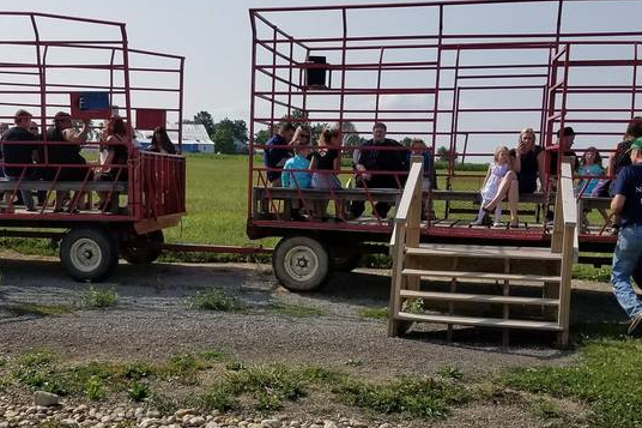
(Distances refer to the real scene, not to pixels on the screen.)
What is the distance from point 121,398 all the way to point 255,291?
4.59 metres

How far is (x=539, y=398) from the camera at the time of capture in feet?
19.1

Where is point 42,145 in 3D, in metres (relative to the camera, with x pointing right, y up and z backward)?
(-3.80, 0.93, -10.44)

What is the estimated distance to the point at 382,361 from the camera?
6657mm

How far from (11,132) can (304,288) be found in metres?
4.55

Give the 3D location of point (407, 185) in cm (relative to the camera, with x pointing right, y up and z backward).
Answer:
(92, 31, -841)

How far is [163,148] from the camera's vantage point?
11962mm

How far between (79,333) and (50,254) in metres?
5.95

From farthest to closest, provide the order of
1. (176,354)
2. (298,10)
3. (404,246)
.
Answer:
(298,10)
(404,246)
(176,354)

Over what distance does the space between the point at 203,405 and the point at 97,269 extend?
558cm

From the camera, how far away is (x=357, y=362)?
6.54 m

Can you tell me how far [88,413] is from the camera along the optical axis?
17.0ft

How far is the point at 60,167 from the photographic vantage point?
33.5ft

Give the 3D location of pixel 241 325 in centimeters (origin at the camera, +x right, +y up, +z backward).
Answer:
(-80, -111, -780)

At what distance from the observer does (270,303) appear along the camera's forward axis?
30.1 ft

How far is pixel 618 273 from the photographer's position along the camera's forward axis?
8049 millimetres

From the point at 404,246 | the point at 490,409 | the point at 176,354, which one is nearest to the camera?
the point at 490,409

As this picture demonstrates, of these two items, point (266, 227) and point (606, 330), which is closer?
point (606, 330)

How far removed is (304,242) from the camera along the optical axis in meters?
10.1

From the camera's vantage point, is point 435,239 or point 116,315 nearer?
point 116,315

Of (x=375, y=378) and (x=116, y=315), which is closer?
(x=375, y=378)

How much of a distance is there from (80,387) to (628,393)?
3.96 metres

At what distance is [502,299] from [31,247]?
8563mm
